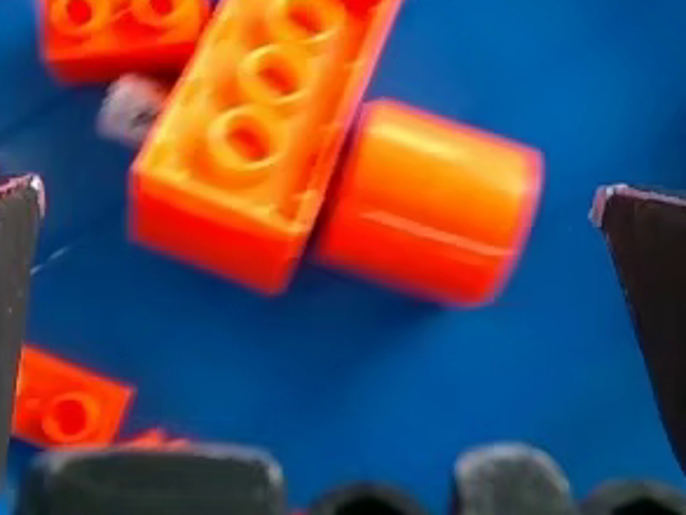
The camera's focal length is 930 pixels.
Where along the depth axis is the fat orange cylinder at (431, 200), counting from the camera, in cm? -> 15.7 cm
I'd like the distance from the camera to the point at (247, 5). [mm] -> 171 mm
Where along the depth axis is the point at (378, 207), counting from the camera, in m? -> 0.157 m
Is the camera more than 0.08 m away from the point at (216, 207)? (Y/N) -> Y
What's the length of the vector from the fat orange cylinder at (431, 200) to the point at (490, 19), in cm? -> 5.6 cm
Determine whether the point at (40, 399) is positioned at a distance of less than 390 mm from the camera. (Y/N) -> Y
